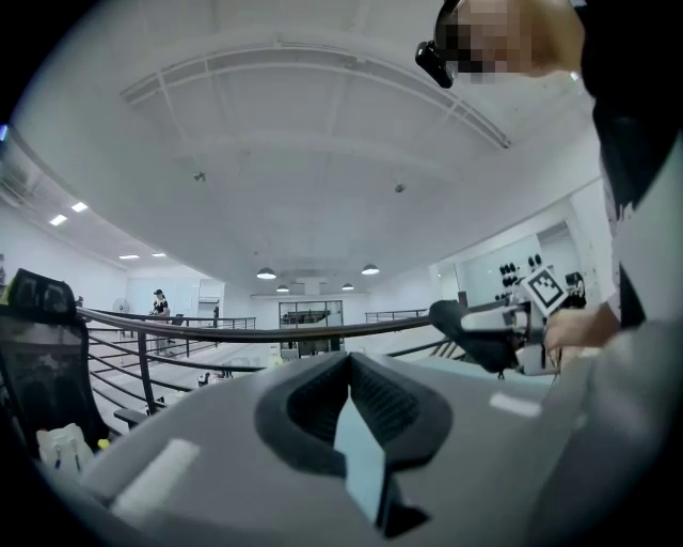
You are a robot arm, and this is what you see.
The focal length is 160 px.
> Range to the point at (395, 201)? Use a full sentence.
The depth of the point at (395, 201) is 3.65 metres.
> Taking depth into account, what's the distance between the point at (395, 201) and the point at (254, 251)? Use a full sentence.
Taking depth into account, the point at (395, 201) and the point at (254, 251) are 4.90 metres apart.
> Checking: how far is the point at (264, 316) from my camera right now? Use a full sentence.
In camera coordinates, the point at (264, 316) has a depth of 6.69 metres.
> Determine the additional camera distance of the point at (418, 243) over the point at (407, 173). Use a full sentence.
The front-to-back separation from the point at (407, 173) back to the point at (418, 243) is 1.57 metres.
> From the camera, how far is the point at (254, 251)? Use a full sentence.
The point at (254, 251) appears at a camera distance of 5.31 metres.
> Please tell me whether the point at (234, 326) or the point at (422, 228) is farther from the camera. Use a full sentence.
Of the point at (234, 326) and the point at (422, 228), the camera is farther from the point at (234, 326).
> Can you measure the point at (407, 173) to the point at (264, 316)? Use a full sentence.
Taking depth into account, the point at (407, 173) and the point at (264, 316) are 7.43 metres apart.
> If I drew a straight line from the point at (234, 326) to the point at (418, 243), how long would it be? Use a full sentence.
The vector from the point at (234, 326) to the point at (418, 243) has a length of 6.93 metres.
